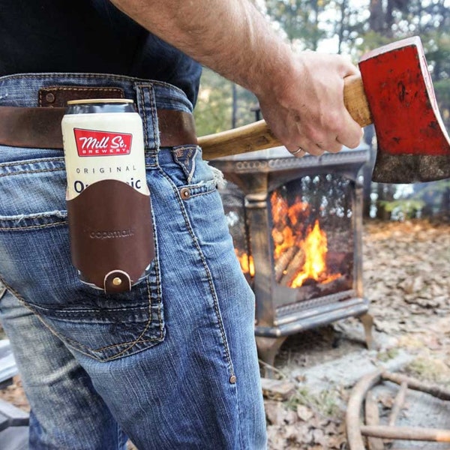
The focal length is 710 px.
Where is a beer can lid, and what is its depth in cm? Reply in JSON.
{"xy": [100, 101], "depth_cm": 57.9}
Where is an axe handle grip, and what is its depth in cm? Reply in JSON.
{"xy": [268, 138], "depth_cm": 79.9}
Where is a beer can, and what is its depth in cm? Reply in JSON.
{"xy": [106, 193], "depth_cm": 58.5}
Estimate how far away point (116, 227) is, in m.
0.592
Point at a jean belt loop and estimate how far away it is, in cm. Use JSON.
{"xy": [148, 114], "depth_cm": 63.3}
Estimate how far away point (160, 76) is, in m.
0.652
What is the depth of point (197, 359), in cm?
63.6
